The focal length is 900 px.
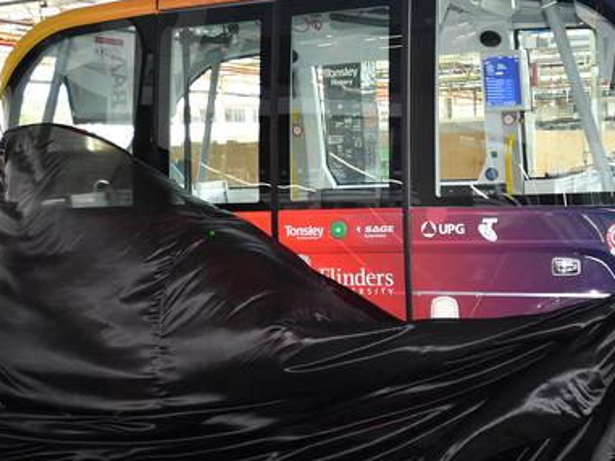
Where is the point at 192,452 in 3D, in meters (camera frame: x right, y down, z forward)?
(-0.51, 0.98, 3.99)

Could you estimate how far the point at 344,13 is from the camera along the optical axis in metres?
5.05

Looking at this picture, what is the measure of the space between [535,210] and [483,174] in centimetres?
34

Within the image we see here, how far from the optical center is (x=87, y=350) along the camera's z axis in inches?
161

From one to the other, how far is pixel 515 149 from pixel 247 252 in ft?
5.09

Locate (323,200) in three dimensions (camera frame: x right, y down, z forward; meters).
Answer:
(0.09, -0.17, 5.05)

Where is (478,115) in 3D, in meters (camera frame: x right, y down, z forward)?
(0.91, -0.62, 4.79)

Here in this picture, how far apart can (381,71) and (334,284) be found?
1.30 meters

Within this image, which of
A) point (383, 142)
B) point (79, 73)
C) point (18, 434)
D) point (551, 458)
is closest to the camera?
point (551, 458)

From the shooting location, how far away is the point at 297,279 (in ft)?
14.0

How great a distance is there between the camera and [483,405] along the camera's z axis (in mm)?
3608

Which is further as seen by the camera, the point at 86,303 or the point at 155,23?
the point at 155,23

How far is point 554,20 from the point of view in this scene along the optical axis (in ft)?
15.3

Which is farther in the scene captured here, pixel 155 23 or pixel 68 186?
pixel 155 23

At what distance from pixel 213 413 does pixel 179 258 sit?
2.34ft

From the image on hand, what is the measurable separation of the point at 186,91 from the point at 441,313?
2080mm

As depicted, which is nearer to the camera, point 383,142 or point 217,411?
point 217,411

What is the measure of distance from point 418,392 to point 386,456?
0.29 metres

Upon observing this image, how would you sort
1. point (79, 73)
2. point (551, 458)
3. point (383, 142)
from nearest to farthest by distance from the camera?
point (551, 458) < point (383, 142) < point (79, 73)

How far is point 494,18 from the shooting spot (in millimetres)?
4761

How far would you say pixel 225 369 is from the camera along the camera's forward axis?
3.92 metres

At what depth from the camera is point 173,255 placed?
13.5ft

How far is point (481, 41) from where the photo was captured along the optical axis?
4.77m
